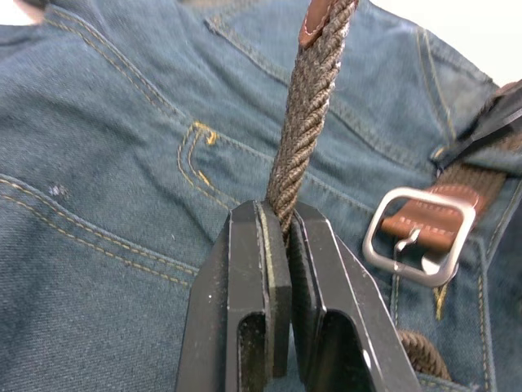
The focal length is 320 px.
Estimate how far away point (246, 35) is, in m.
0.308
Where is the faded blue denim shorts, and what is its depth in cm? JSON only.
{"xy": [142, 110], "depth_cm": 20.3}
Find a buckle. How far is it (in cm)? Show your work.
Position in the image: (435, 275)
Edge pixels: (373, 218), (461, 249)
Size in the image = sqrt((461 - 373)^2 + (249 - 218)^2) = 93 px
True size ≈ 4.9 cm
Distance = focal length * true size / size in the image = 320 * 4.9 / 93 = 16.9 cm
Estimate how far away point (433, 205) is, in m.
0.187
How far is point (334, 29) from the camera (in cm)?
7.6
